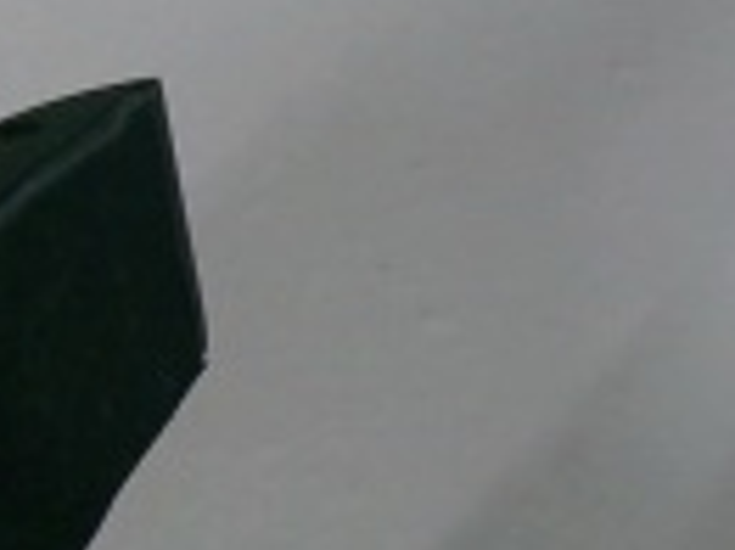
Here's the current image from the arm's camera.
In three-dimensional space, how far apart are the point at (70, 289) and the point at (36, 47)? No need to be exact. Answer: Roughly 0.11 meters
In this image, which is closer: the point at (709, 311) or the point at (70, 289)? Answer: The point at (70, 289)
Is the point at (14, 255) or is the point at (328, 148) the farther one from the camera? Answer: The point at (328, 148)
